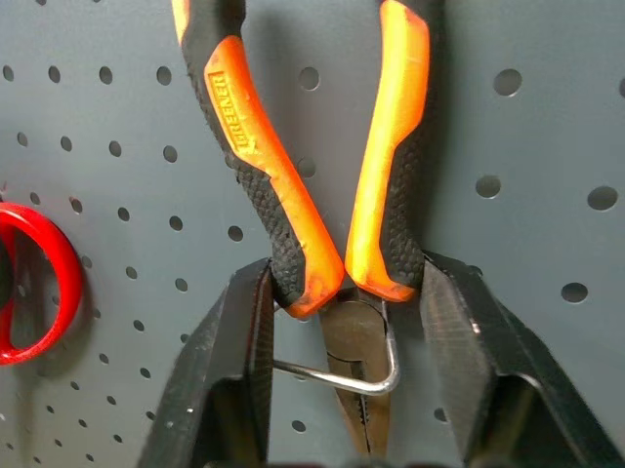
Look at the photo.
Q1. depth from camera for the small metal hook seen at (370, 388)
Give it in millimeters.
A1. approx. 103mm

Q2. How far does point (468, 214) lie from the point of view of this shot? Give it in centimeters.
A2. approx. 10.1cm

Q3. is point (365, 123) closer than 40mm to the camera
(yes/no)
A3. no

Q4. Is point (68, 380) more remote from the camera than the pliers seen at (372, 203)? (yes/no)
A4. yes

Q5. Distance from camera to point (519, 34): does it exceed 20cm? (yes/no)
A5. no

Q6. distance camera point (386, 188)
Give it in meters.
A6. approx. 0.086m

